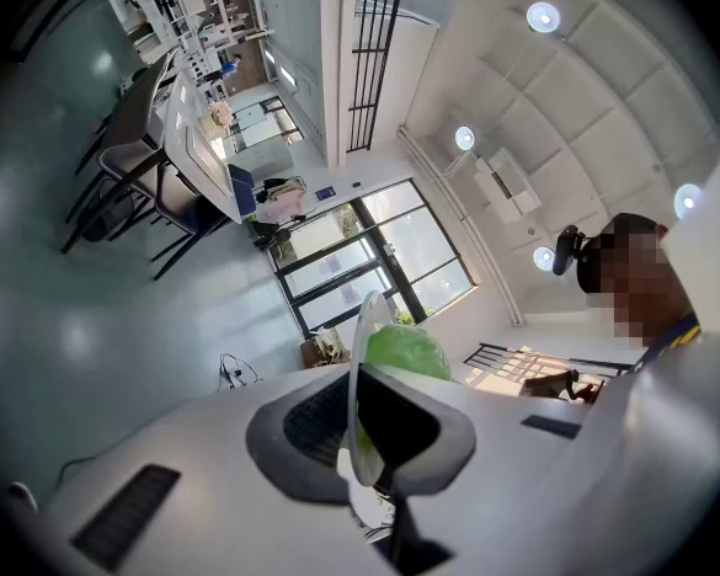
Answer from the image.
### Distance of the point at column 522, row 214 relative to the point at column 464, row 315? Use m. Digits only.
2.7

### Need to know the nearer one: the point at column 507, row 373 or the point at column 464, row 315.
point at column 507, row 373

### How long would a straight line from the point at column 320, row 225 to the point at column 254, row 281 be? Use m. Digits only.
2.2

### What's the 3D distance the point at column 323, row 197 to the point at column 308, row 155? Use m. Digits only.
1.5

### Tell me the distance from the viewpoint to the point at column 308, row 155. Use m. Digits only.
4.2

### Out of the point at column 323, row 197 and the point at column 254, row 281, which one is the farther away?
point at column 323, row 197

